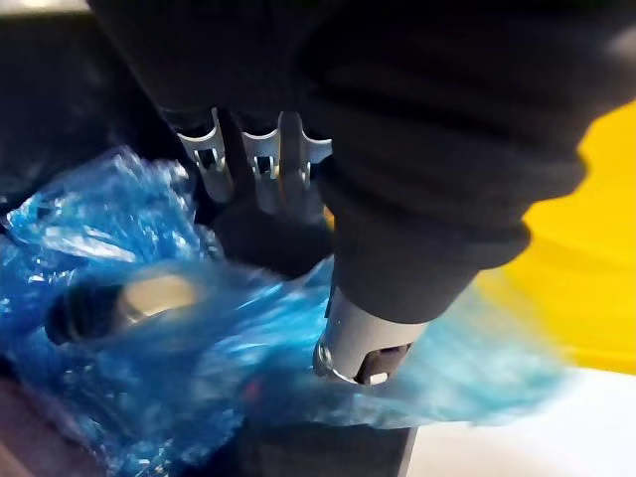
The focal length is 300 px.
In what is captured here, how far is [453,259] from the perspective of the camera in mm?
71

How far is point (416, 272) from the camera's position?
0.253 feet

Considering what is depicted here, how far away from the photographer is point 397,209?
0.07m

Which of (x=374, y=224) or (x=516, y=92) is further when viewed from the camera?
(x=374, y=224)

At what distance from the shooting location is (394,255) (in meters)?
0.07

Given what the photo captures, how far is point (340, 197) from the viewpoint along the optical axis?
0.07 m

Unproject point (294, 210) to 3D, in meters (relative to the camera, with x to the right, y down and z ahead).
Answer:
(-0.015, -0.019, 0.147)

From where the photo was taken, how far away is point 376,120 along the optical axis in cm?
5.5

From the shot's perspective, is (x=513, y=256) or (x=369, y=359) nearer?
(x=513, y=256)

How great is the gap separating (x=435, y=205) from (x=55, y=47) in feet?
0.65

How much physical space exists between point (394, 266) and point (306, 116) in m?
0.04

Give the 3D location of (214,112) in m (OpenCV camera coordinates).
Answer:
(-0.047, -0.057, 0.126)

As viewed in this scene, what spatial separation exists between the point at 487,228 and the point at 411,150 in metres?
0.03

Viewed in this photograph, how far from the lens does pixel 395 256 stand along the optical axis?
76 millimetres

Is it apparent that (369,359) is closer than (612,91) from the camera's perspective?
No

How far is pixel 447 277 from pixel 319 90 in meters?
0.05

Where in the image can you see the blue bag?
(190, 377)

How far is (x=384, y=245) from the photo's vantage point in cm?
7.4
